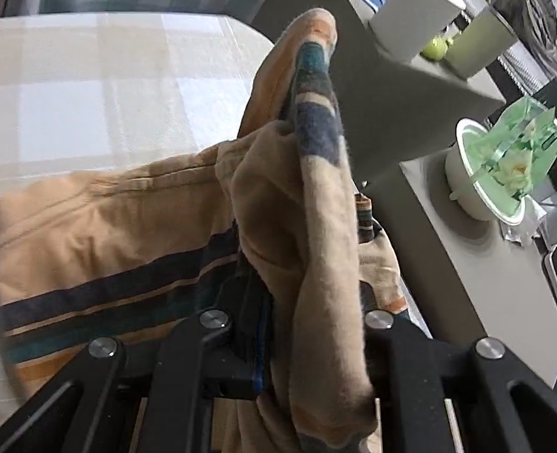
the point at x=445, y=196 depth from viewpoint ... 16 inches
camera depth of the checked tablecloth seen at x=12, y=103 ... 9 inches
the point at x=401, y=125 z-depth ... 26 inches
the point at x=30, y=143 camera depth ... 9 inches
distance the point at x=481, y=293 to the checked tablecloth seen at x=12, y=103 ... 19 inches
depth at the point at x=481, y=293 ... 14 inches
